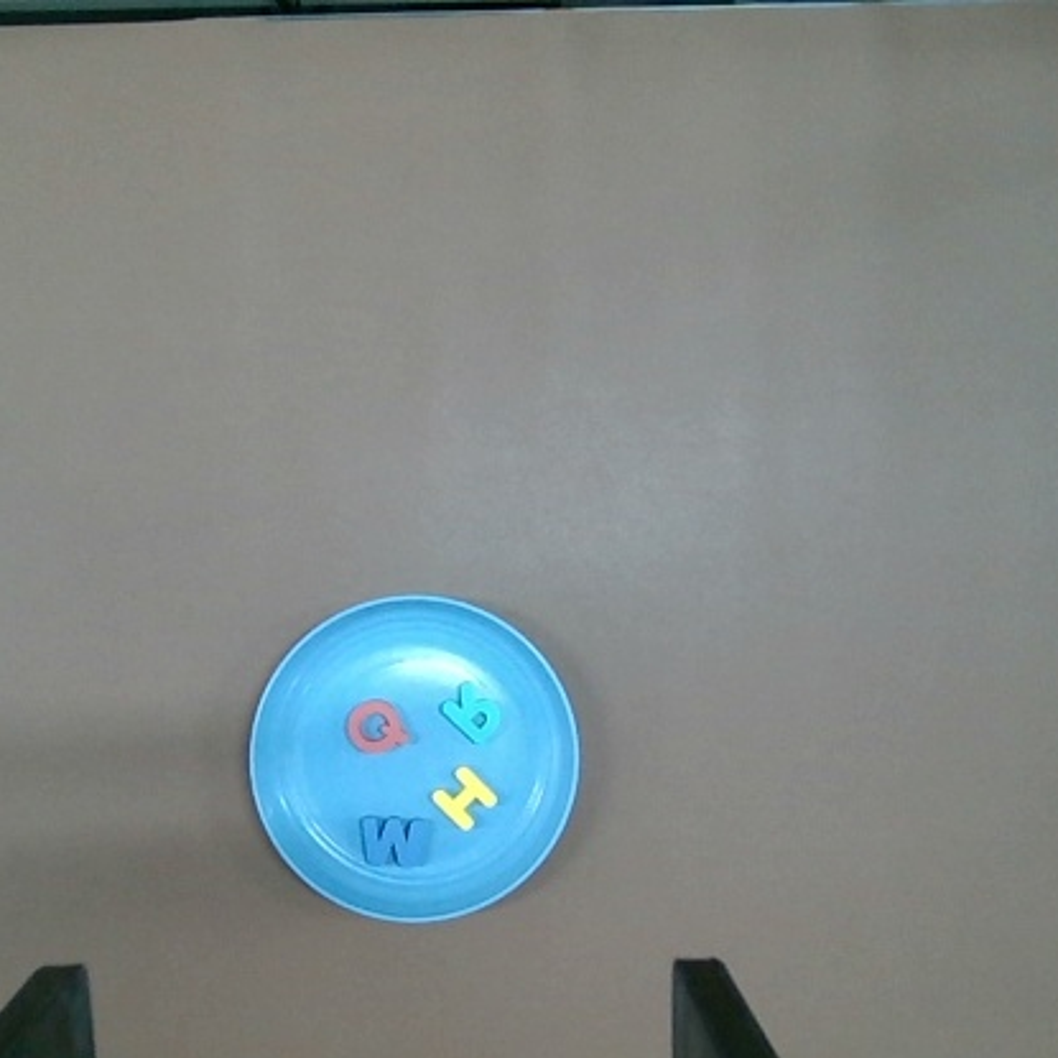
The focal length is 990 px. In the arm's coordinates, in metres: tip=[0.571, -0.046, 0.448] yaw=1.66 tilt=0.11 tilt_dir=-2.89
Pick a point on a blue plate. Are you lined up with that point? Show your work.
Blue plate: pixel (411, 732)
Spot straight below the gripper: (438, 704)
Error right in the picture ≈ -0.017 m
Error up in the picture ≈ -0.018 m
Picture right, in the arm's axes = (cos(yaw), sin(yaw)) = (cos(1.66), sin(1.66)) = (-0.089, 0.996)
Picture up, in the arm's axes = (-sin(yaw), cos(yaw)) = (-0.996, -0.089)
Move = error right × picture right + error up × picture up = -0.017 × (-0.089, 0.996) + (-0.018) × (-0.996, -0.089) = (0.019, -0.015) m
New position = tip + move = (0.571, -0.046) + (0.019, -0.015) = (0.590, -0.061) m
Distance to move = √(0.019² + (-0.015)²) = 0.024 m
Lined up (within 0.02 m)? 0.024 ≥ 0.02, so no
